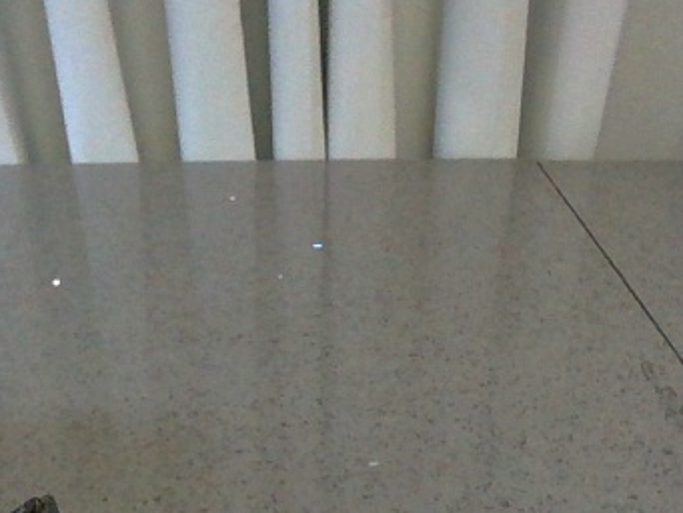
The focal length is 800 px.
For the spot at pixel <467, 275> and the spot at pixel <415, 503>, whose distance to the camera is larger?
My answer is the spot at pixel <467, 275>.
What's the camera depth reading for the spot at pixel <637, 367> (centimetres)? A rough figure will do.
That's 42 centimetres.
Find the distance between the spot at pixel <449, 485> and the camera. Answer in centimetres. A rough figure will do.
Close to 33 centimetres.
